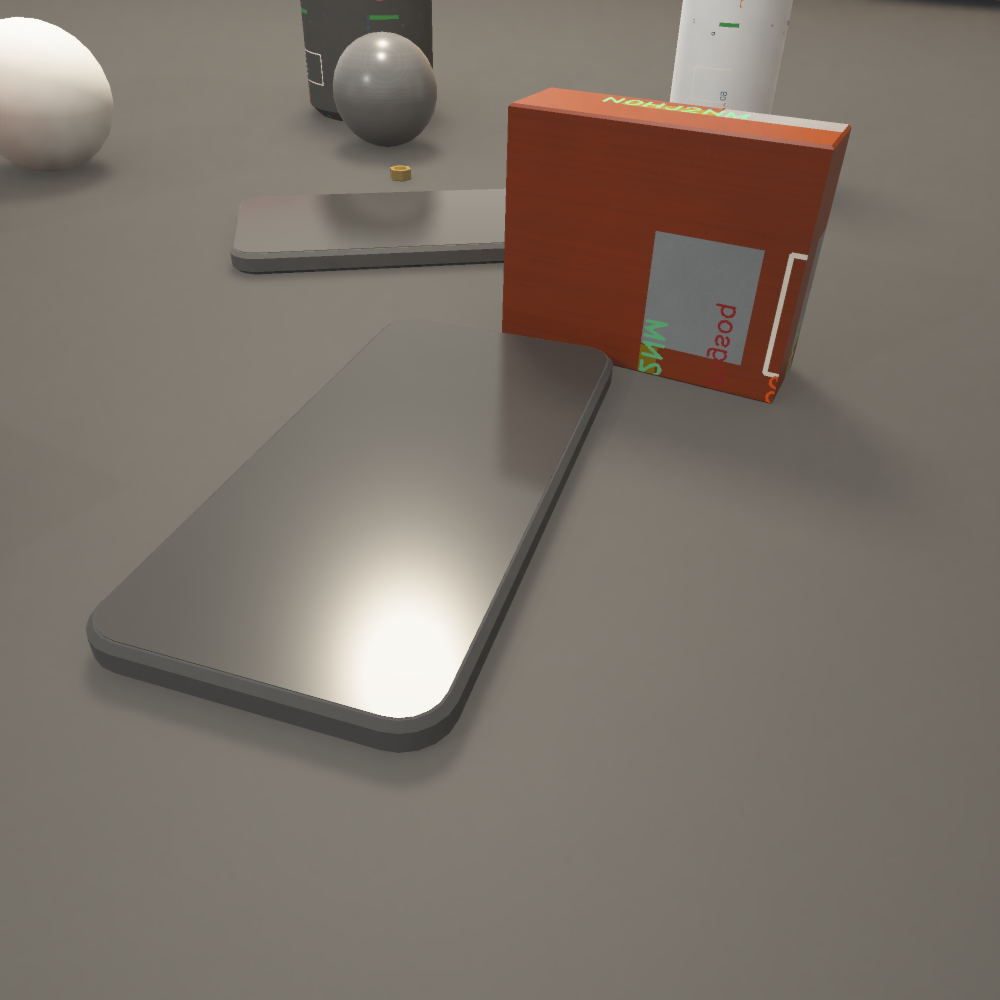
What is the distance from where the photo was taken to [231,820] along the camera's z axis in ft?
0.45

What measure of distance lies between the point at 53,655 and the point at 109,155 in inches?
14.91

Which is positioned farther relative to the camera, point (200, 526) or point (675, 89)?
point (675, 89)

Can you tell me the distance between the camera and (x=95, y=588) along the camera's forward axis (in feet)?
0.59

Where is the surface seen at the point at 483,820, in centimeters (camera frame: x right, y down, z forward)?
(-0.3, 5.2, 13.7)

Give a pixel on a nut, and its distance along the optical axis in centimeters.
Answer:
[400, 173], 42.4 centimeters

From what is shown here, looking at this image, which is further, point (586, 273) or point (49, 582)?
point (586, 273)

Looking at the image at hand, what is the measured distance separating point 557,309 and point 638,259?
0.03 metres

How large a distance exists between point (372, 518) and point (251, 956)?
3.60 inches

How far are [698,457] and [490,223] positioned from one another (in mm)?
172

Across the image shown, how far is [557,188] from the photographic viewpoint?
9.66 inches

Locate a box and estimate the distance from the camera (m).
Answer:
(666,233), 0.238 m

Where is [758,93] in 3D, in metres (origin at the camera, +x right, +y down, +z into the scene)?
(0.130, -0.204, 0.426)

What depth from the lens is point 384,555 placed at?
0.18 meters

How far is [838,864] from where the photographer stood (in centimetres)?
13.2

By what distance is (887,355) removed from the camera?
0.28 metres

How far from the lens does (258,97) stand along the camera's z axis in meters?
0.58

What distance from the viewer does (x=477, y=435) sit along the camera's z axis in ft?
0.71

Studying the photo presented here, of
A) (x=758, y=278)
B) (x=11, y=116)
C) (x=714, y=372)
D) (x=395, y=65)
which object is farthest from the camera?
(x=395, y=65)
